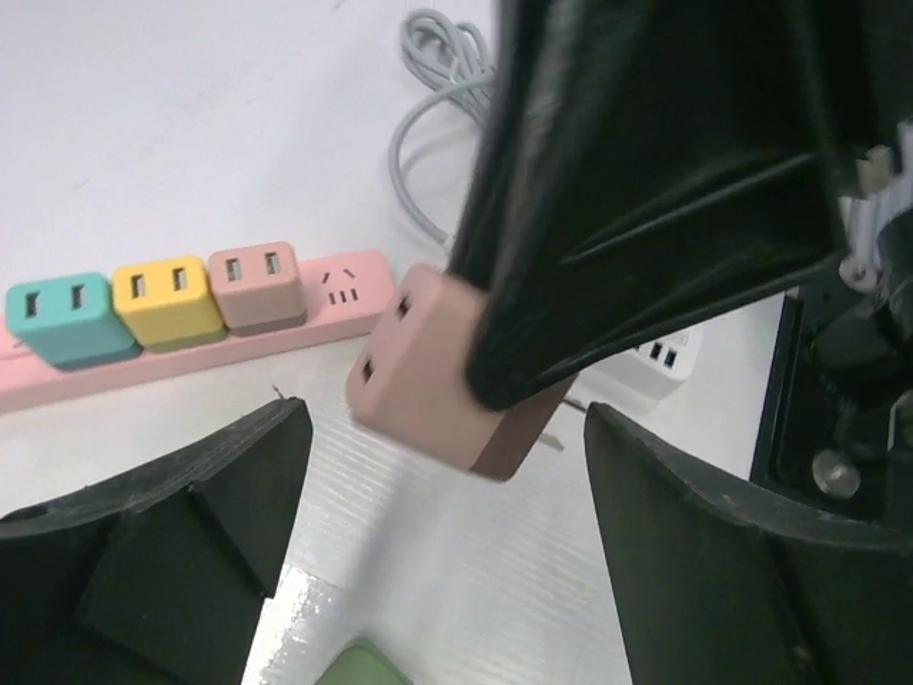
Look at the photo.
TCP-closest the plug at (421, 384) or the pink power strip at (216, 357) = plug
